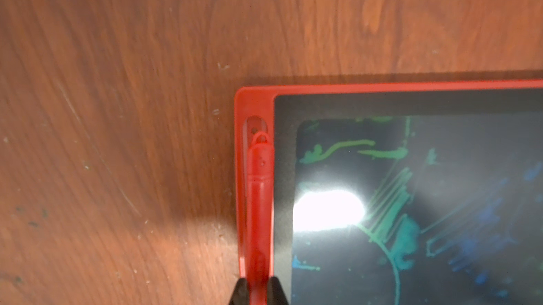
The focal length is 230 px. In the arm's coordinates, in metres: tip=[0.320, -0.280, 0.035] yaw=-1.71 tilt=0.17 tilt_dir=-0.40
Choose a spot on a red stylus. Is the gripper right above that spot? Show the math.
Red stylus: pixel (259, 207)
Spot straight below the gripper: (260, 282)
Error right in the image ≈ -0.001 m
Error up in the image ≈ 0.035 m
Image right, in the arm's axes = (cos(yaw), sin(yaw)) = (cos(-1.71), sin(-1.71)) = (-0.139, -0.990)
Image up, in the arm's axes = (-sin(yaw), cos(yaw)) = (0.990, -0.139)
Move = error right × image right + error up × image up = -0.001 × (-0.139, -0.990) + 0.035 × (0.990, -0.139) = (0.035, -0.004) m
Goal = tip + move = (0.320, -0.280) + (0.035, -0.004) = (0.355, -0.284) m
Length of the move = √(0.035² + (-0.004)²) = 0.035 m
Lined up (within 0.02 m)? 0.035 ≥ 0.02, so no
